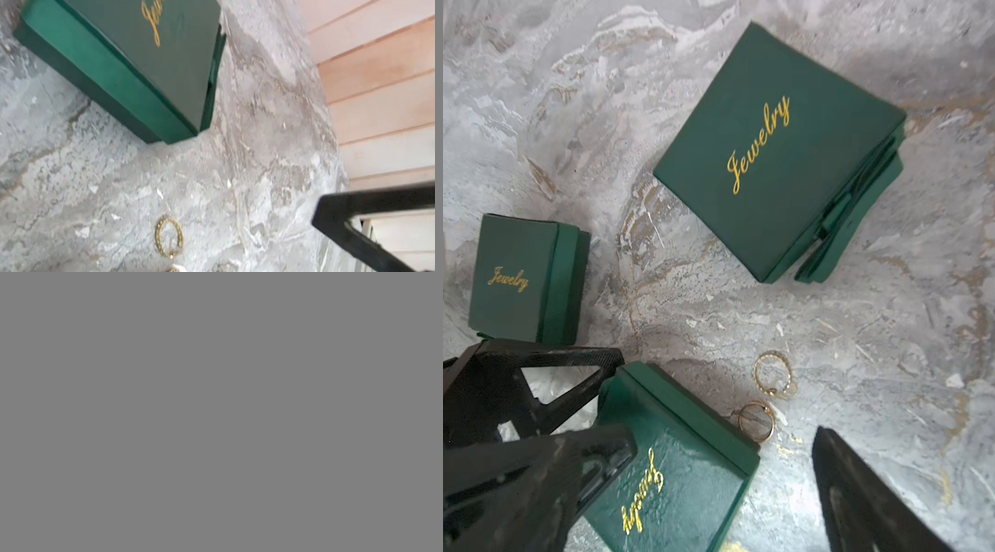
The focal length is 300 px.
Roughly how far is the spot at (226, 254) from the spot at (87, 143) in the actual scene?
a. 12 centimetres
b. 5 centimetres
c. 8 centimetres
a
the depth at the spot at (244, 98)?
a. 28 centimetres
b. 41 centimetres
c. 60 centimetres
a
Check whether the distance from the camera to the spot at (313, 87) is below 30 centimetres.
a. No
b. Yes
a
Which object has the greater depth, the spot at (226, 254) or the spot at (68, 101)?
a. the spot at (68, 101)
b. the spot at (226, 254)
b
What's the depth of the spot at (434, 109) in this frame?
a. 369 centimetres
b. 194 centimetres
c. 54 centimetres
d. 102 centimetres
c
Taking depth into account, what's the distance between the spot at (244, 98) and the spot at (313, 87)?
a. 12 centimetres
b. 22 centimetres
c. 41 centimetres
b
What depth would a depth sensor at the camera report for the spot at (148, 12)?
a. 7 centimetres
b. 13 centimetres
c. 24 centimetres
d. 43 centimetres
b
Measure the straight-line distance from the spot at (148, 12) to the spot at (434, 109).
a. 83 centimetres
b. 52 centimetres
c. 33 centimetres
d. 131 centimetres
b
